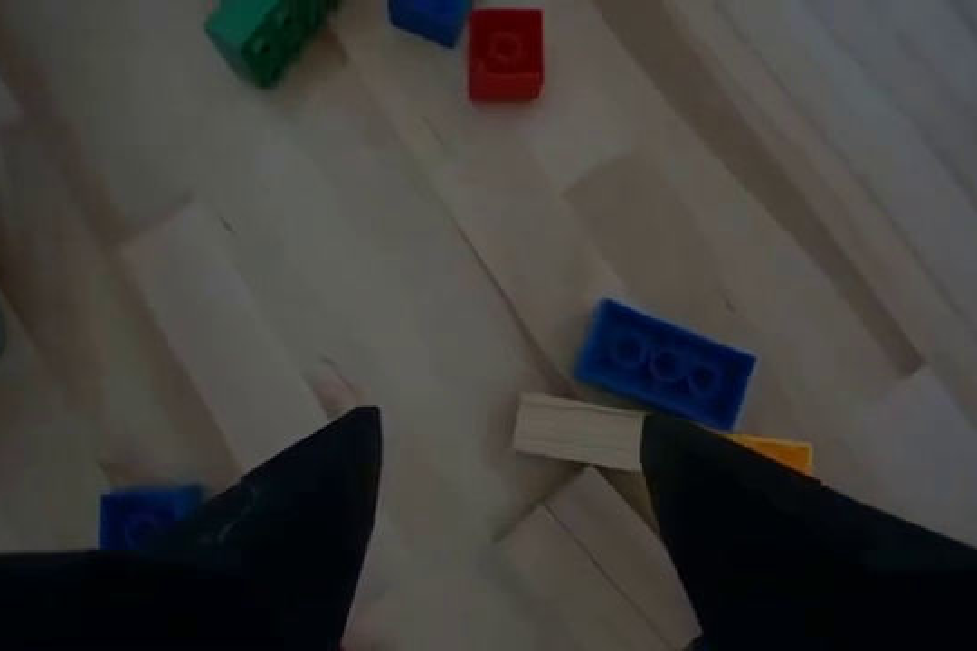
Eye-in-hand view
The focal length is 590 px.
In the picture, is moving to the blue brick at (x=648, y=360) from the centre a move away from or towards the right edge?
towards
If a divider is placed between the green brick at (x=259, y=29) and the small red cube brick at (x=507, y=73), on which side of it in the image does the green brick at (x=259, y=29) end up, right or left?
left
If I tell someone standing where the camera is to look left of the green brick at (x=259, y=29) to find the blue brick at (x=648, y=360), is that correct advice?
no
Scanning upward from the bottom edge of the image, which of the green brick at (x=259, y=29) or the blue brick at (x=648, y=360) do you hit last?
the green brick
